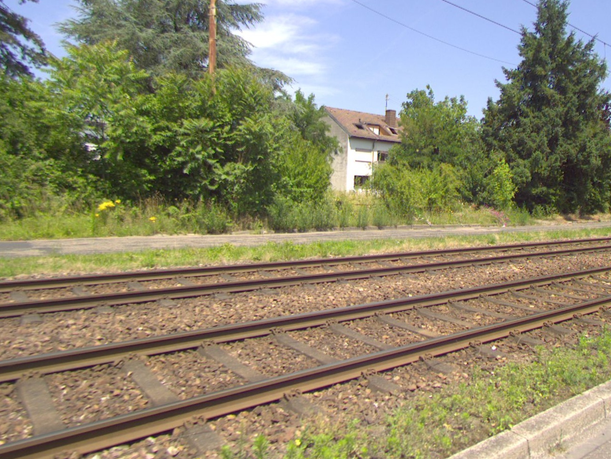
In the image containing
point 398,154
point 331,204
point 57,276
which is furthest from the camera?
point 398,154

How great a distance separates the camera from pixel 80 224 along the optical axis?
49.0 ft

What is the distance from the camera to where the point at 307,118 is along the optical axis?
1707 inches

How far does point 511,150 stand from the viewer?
1239 inches

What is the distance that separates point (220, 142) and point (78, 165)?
4592mm

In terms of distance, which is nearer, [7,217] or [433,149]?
[7,217]

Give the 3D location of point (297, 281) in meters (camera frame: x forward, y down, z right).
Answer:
(7.92, 0.79, -0.11)

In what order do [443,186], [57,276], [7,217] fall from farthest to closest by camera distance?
[443,186] > [7,217] > [57,276]

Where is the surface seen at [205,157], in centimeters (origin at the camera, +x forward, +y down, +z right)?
(1664, -226, -320)

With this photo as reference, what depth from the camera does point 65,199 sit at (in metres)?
15.8

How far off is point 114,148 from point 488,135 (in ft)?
83.4

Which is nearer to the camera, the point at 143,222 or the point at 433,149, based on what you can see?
the point at 143,222

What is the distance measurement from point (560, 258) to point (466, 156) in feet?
80.6

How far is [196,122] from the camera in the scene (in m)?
16.4

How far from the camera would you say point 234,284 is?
7.32 metres

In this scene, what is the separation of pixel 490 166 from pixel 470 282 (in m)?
22.4

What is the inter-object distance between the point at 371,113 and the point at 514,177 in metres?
32.0

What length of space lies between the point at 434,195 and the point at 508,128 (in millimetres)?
11410

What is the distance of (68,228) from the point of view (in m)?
14.8

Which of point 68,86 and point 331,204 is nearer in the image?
point 68,86

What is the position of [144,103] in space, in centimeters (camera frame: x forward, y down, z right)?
(1751, -412, -540)

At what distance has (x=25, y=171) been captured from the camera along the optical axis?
1463 cm

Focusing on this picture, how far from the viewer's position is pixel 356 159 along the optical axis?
171 feet
